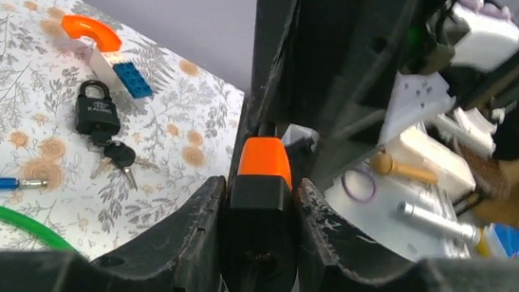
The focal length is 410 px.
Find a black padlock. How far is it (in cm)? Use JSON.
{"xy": [96, 111], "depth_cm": 55.5}
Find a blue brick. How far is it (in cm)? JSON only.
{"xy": [130, 76], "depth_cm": 60.6}
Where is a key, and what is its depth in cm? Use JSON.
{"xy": [119, 152], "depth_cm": 54.3}
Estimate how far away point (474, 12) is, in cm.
42.0
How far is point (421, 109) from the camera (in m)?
0.53
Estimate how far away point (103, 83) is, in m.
0.62
